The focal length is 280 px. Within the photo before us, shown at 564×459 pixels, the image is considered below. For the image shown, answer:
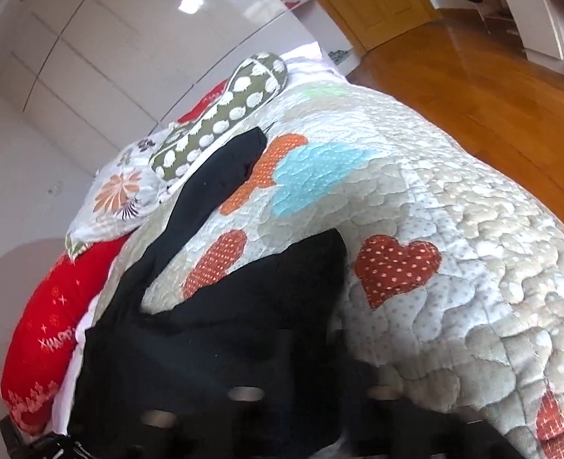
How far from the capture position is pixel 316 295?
148 mm

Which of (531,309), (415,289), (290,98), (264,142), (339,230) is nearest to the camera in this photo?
(531,309)

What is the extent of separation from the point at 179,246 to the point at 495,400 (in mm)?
336

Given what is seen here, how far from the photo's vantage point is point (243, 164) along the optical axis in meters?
0.322

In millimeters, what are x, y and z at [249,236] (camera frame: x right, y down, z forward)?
(-28, 6, 244)

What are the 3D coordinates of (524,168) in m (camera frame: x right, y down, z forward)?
(0.718, -0.216, 0.616)

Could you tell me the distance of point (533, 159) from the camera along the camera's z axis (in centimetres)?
60.4

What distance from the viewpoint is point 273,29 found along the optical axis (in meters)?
1.654

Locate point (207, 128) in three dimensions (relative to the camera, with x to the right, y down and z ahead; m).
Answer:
(-0.177, -0.241, 0.628)

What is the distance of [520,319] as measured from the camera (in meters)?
0.083

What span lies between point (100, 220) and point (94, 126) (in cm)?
184.2

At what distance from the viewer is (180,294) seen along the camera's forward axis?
0.913 feet

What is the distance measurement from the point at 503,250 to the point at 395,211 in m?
0.070

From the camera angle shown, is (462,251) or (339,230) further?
(339,230)

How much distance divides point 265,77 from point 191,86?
1.653 m

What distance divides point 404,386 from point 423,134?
25.4cm

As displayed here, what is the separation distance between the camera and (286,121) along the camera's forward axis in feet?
1.233

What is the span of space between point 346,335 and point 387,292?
0.029 m

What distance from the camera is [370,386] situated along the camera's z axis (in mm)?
76

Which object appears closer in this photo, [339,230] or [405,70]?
[339,230]

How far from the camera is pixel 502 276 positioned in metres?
0.103

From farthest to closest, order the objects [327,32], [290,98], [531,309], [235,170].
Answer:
[327,32]
[290,98]
[235,170]
[531,309]

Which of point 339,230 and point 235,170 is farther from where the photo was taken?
point 235,170
